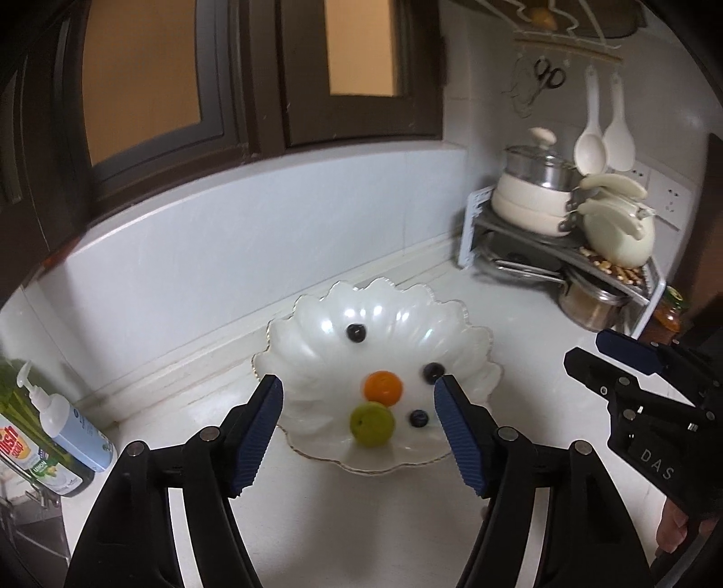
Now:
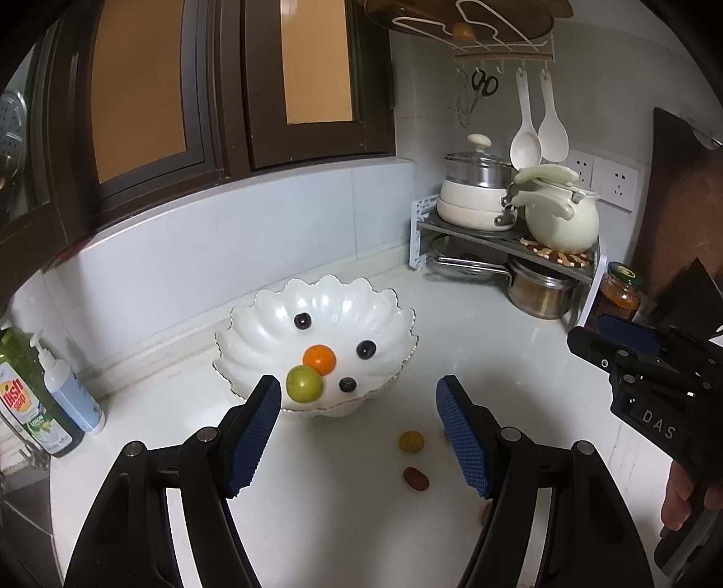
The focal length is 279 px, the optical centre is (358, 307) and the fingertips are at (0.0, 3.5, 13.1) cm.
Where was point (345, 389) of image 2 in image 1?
[418, 425]
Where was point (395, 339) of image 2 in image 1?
[468, 363]
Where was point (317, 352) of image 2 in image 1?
[384, 381]
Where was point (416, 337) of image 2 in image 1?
[498, 366]
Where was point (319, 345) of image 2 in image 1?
[385, 372]
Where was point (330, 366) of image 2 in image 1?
[397, 396]
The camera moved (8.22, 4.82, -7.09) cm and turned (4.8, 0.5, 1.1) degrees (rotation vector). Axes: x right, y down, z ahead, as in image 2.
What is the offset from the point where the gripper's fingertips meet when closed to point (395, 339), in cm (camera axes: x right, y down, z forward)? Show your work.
In image 1: (468, 363)
Lens distortion: too large to triangulate
Estimated depth ≈ 39.0 cm
Right of the camera = (x - centre x) × depth / focal length = (395 - 358) × 39.0 / 279 = 5.2 cm
Down from the camera = (y - centre y) × depth / focal length = (339 - 307) × 39.0 / 279 = 4.5 cm
From the fingertips = (right, down, depth) - fingertips = (5.2, 4.5, 39.0) - (0.0, 3.5, 13.1) = (5.2, 1.0, 25.9) cm
Would the fingertips close on that exact spot? no
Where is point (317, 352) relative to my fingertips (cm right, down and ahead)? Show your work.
In image 1: (384, 381)
Lens distortion: small
With the camera's turn undone = (384, 381) rotated by (-4.8, -0.5, -1.1) degrees = (384, 406)
Shift in x = 384 - 317 = 67 px
Pixels from centre = 384 - 358 = 26 px
Depth = (focal length × move right - pixels from centre × move ahead) / shift = (279 × 8.22 - 26 × (-7.09)) / 67 = (2293.38 - (-184.34)) / 67 = 2477.72 / 67 = 37.0 cm
Right of the camera ≈ -5.6 cm
Down from the camera ≈ 6.1 cm
From the fingertips = (right, down, depth) - fingertips = (-5.6, 6.1, 37.0) - (0.0, 3.5, 13.1) = (-5.6, 2.6, 23.9) cm
Would the fingertips close on that exact spot? no
